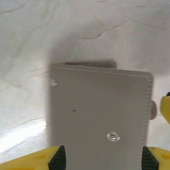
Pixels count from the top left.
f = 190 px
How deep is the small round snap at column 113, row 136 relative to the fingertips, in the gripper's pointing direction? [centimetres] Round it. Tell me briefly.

Approximately 5 cm.

